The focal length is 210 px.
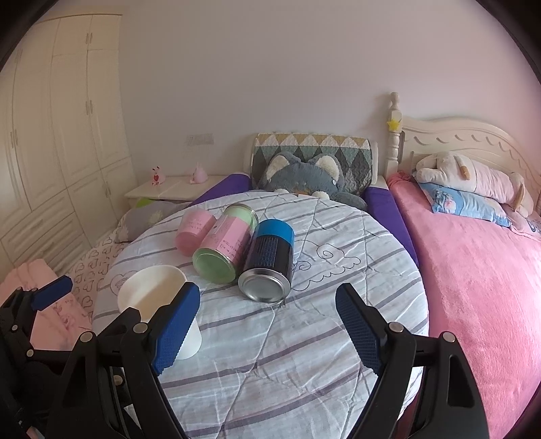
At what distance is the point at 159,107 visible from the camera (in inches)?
53.34

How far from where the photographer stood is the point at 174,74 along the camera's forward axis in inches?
45.71

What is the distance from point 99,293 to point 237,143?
1.294 m

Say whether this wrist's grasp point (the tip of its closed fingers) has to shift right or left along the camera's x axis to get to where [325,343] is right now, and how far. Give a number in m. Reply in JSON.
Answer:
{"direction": "right", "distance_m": 0.062}

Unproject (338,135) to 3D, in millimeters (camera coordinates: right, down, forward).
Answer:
(412, -546, 1054)

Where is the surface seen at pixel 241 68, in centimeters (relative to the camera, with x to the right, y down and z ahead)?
(-16.3, -105.5, 103.5)

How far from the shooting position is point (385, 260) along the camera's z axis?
30.4 centimetres

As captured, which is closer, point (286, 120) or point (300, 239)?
point (300, 239)

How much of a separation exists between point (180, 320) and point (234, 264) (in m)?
0.189

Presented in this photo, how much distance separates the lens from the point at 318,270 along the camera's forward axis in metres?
0.301

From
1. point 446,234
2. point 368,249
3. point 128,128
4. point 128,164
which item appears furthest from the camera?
point 128,164

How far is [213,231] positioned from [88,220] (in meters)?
1.871

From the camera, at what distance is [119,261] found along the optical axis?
1.104 ft

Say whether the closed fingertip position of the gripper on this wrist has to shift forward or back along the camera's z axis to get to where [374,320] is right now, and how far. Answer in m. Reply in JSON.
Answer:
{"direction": "back", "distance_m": 0.055}

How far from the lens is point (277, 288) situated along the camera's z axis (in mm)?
239

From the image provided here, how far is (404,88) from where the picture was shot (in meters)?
0.784

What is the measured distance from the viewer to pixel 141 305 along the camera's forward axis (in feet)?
0.593

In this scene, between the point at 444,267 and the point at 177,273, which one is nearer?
the point at 177,273

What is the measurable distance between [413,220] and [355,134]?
0.655 meters

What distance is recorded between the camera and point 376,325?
71mm

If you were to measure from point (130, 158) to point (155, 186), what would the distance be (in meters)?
0.649

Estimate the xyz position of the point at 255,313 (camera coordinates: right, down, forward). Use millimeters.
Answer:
(-14, 102, 246)

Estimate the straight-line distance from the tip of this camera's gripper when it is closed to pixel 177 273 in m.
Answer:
0.107

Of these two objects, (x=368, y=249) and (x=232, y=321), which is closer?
(x=232, y=321)

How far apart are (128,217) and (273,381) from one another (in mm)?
1426

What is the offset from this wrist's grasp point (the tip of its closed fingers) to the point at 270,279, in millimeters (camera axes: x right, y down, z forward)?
(4, 18, 103)

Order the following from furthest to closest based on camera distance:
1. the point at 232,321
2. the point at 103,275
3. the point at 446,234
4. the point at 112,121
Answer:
the point at 112,121
the point at 103,275
the point at 446,234
the point at 232,321
